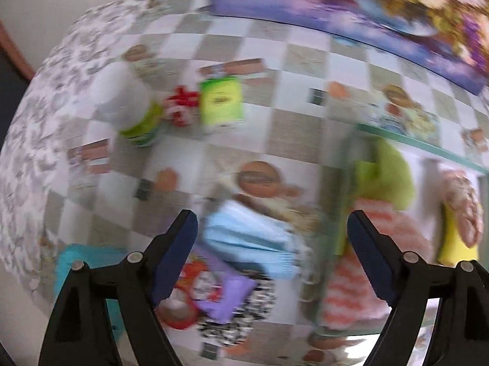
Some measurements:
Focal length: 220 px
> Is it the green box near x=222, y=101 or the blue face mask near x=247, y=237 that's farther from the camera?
the green box
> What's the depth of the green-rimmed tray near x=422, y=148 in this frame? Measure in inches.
about 9.5 in
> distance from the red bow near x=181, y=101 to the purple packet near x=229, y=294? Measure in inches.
about 8.4 in
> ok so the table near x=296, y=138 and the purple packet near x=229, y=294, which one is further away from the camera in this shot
the table
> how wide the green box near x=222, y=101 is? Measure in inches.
about 2.1 in
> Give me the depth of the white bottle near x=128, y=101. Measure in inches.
about 6.6 in
